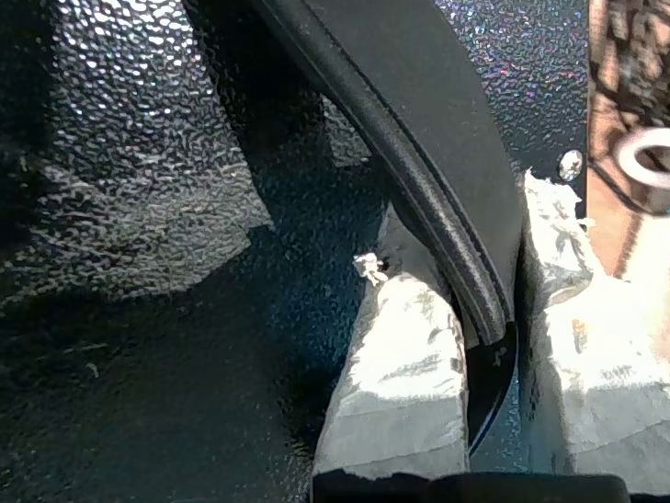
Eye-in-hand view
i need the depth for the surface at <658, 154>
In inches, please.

About 21.7 in.

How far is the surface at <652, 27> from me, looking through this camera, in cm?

About 51.2 cm.

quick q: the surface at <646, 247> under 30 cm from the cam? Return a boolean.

False

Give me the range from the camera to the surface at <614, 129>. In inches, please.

About 20.6 in.

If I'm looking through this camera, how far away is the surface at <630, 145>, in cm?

About 52.7 cm.

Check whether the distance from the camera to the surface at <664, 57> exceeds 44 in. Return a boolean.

False

